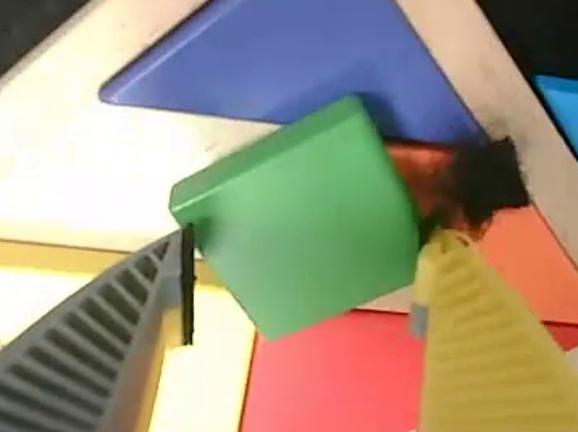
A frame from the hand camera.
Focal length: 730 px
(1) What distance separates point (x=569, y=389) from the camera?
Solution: 93 millimeters
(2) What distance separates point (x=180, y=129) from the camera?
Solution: 121 millimeters
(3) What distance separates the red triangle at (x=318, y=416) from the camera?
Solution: 160 millimeters
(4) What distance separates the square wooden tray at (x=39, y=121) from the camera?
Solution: 117 millimeters
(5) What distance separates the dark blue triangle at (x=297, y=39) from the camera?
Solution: 113 millimeters
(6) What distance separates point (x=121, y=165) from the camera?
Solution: 123 millimeters
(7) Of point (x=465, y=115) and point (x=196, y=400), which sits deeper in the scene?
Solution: point (x=196, y=400)
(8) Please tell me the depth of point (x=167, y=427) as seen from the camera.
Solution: 161 millimeters
